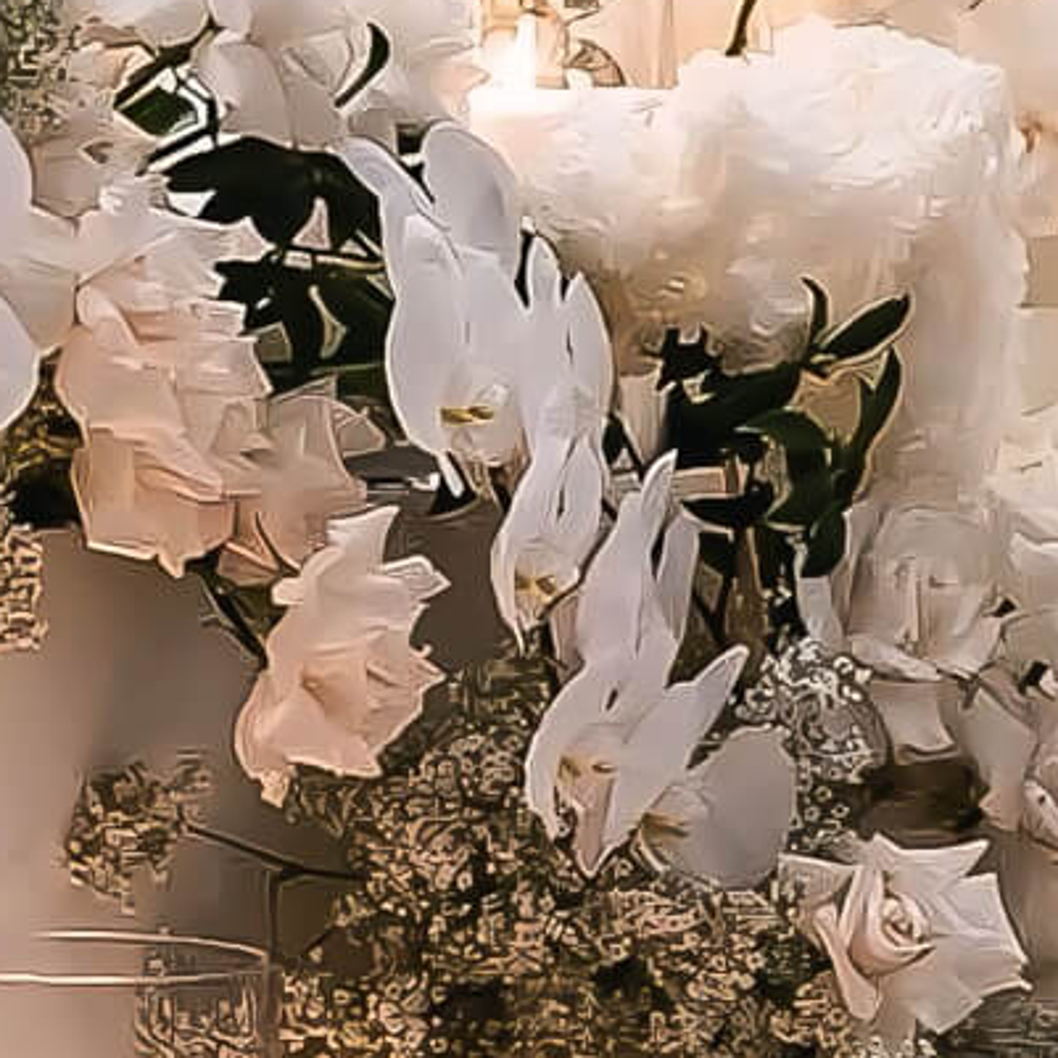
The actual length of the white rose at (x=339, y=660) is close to 0.3 feet.
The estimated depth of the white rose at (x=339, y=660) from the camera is 6.9 feet.
